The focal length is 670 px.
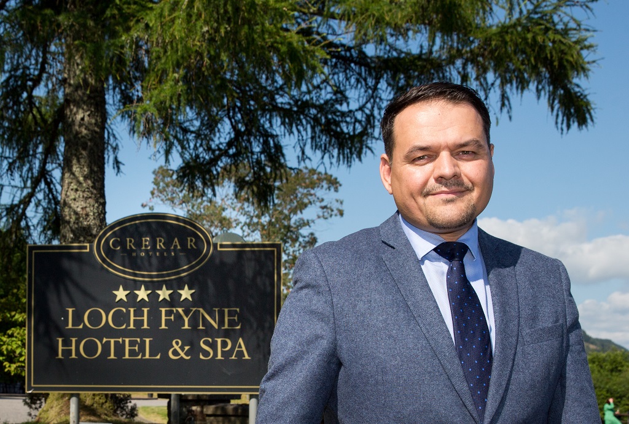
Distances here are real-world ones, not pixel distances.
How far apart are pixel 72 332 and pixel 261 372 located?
1.89m

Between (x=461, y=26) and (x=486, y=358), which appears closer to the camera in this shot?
(x=486, y=358)

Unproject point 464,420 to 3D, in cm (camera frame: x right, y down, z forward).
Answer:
(35, 48, 155)

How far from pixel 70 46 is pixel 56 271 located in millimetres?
2634

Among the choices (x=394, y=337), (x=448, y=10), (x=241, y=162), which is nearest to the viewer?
(x=394, y=337)

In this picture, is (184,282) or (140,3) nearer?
(184,282)

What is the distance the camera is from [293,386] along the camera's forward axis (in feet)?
5.01

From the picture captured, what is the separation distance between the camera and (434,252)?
5.87ft

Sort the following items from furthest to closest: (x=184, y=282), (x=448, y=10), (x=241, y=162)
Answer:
(x=241, y=162) → (x=448, y=10) → (x=184, y=282)

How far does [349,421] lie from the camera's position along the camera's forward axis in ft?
5.32

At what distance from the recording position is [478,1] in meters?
7.89

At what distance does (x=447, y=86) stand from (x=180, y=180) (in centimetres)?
828

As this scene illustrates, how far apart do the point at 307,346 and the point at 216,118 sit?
6907 mm

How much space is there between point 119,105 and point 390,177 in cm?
857

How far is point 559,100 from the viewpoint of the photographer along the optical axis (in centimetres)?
942

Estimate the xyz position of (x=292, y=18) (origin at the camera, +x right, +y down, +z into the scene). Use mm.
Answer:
(-244, -2172, 7488)

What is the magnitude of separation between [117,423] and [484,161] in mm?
7417

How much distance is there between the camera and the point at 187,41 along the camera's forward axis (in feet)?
22.3

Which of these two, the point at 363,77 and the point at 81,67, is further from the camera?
the point at 363,77

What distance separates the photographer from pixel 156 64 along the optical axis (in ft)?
23.6

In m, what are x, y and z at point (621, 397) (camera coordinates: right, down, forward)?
(16.38, 9.92, 35.66)

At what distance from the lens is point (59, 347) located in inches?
256

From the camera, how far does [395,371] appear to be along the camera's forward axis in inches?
62.0
